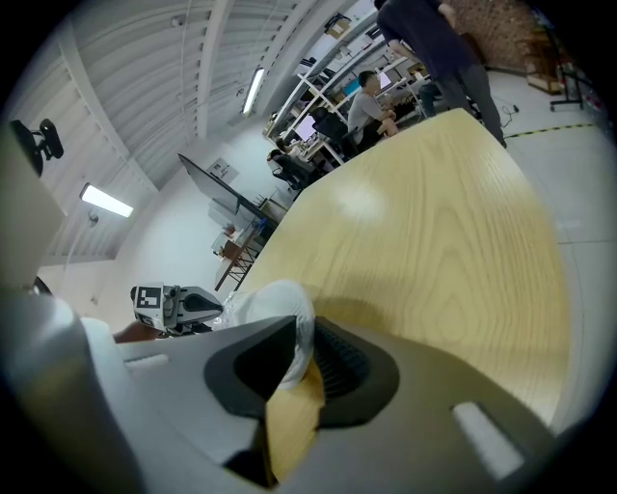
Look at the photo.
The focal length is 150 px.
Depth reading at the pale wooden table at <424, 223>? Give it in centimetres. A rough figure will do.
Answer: 12
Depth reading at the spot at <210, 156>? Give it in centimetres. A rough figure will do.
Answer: 258
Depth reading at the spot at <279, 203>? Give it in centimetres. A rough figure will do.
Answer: 343
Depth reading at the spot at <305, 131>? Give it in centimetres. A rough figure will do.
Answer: 256
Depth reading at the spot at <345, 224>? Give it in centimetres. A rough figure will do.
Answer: 23
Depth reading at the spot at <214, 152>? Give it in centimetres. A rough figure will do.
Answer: 263
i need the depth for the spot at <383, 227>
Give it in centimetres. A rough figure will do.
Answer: 17
